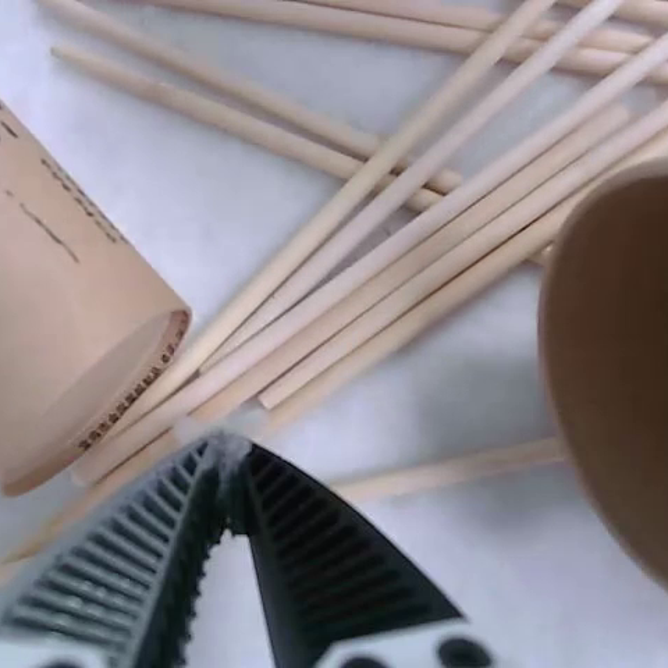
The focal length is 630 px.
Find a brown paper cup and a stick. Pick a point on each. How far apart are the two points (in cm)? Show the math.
Brown paper cup: at (622, 326), depth ≈ 12.2 cm
Stick: at (589, 61), depth ≈ 15.6 cm
Difference across the image ≈ 6.7 cm
Depth difference = 15.6 − 12.2 = 3.4 cm
Total distance = √(difference across the image² + depth difference²) = √(6.7² + 3.4²) = 7.5 cm
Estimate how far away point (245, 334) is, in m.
0.15
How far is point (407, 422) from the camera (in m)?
0.15
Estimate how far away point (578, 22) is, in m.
0.16
